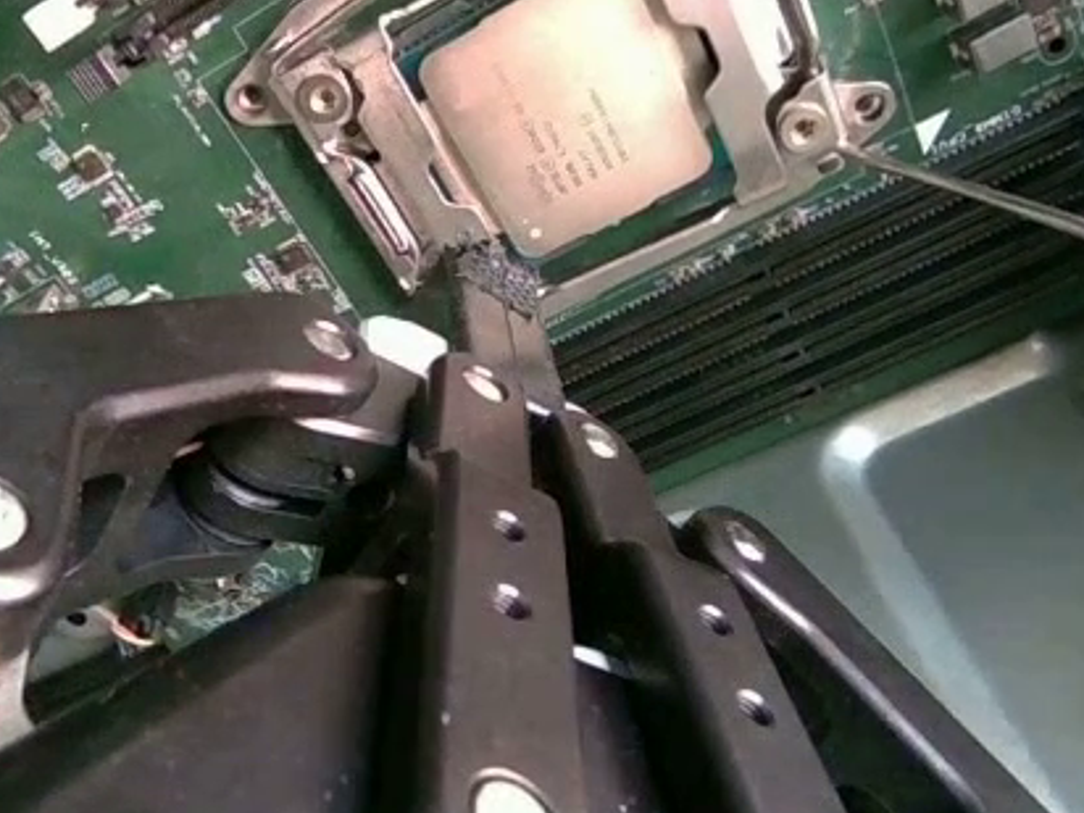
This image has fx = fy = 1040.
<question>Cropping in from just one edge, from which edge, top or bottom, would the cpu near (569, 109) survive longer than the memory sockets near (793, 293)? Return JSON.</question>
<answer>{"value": "bottom"}</answer>
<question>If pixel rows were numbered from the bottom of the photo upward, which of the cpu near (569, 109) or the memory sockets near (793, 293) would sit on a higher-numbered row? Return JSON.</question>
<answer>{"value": "the cpu"}</answer>
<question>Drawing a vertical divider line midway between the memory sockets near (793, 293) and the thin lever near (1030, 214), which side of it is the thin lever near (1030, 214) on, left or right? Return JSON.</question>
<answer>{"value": "right"}</answer>
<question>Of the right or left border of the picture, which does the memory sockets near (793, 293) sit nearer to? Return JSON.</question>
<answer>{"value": "right"}</answer>
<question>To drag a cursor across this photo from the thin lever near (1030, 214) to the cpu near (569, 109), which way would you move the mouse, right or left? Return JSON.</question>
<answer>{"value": "left"}</answer>
